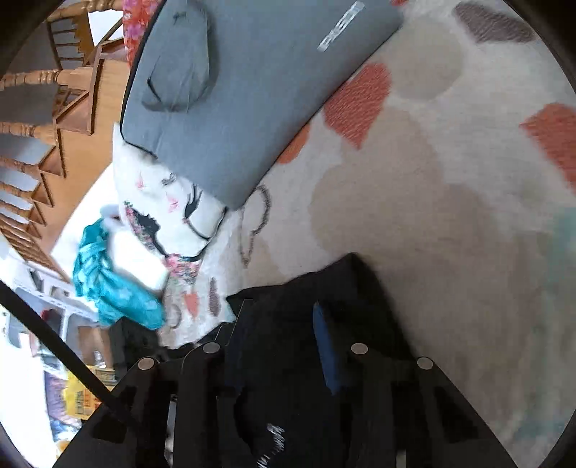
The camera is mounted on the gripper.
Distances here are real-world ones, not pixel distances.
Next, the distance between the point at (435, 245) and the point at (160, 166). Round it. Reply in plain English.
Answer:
The distance is about 0.44 metres.
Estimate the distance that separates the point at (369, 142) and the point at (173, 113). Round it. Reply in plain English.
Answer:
Roughly 0.28 metres in a straight line.
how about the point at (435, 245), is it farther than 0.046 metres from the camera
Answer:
Yes.
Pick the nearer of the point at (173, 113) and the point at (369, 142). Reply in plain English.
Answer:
the point at (369, 142)
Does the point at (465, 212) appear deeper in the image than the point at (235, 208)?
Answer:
No.
